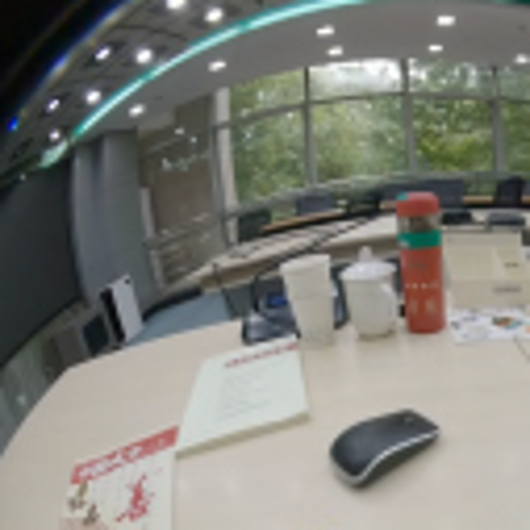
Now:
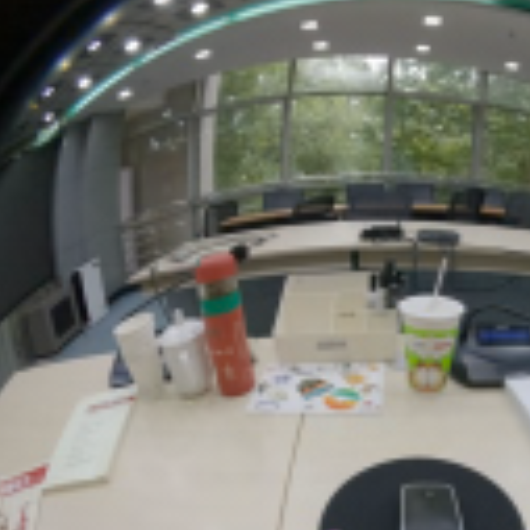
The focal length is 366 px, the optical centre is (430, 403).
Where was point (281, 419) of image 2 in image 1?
[498, 343]
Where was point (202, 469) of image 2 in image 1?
[445, 387]
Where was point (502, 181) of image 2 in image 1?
[523, 172]
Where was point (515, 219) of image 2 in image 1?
out of view
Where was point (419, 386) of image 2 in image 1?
out of view
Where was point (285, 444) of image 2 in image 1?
[518, 360]
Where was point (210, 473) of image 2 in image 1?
[458, 389]
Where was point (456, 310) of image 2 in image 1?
out of view
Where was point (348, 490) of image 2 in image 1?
out of view
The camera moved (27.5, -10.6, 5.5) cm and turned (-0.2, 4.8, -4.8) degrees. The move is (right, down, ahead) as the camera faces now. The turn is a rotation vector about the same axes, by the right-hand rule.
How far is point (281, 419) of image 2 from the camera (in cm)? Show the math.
In image 1: (498, 343)
Lens distortion: too large to triangulate
Depth by eye ≈ 49.2 cm
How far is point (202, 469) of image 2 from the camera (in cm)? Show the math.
In image 1: (445, 387)
Lens distortion: too large to triangulate
Depth by eye ≈ 39.7 cm
